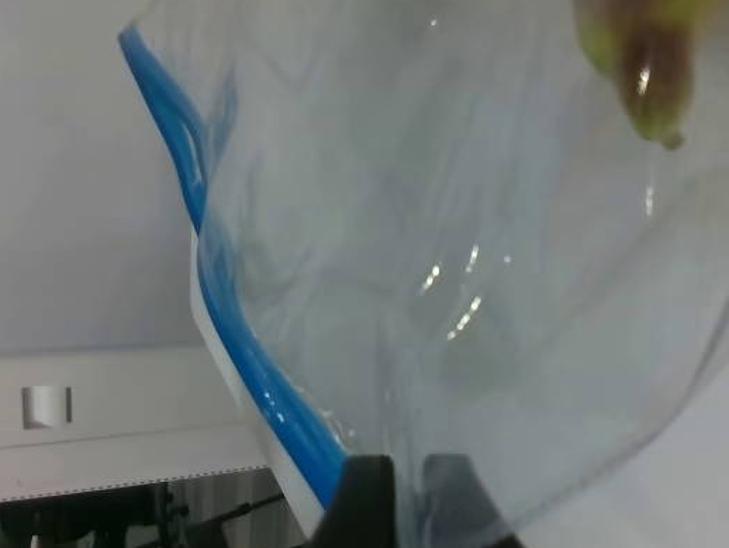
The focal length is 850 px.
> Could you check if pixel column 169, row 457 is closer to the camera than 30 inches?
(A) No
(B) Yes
A
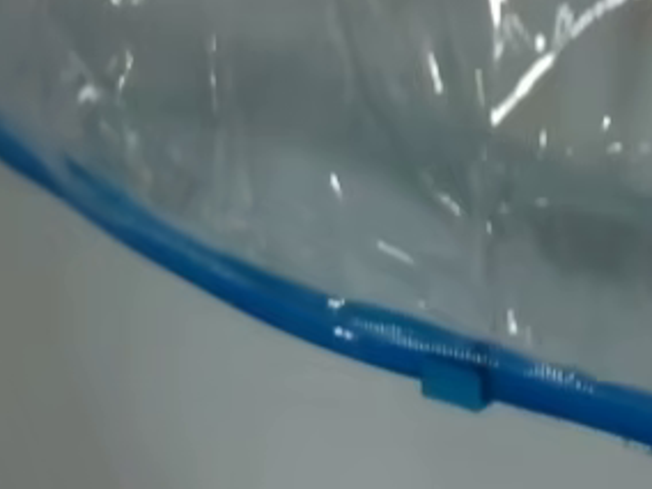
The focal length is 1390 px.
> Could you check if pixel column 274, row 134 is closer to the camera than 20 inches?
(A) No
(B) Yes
B
